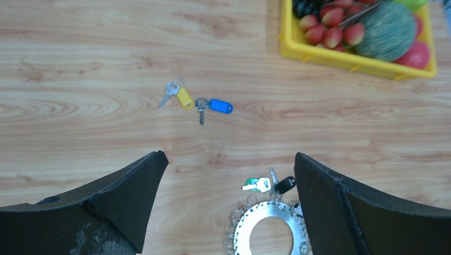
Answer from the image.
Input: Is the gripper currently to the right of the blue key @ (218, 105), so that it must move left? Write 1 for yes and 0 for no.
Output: 1
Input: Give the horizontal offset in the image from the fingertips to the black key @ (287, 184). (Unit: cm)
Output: Close to 11.2 cm to the right.
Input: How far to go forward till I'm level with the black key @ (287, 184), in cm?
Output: 11.5 cm ahead.
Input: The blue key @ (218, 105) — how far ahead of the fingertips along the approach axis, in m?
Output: 0.231 m forward.
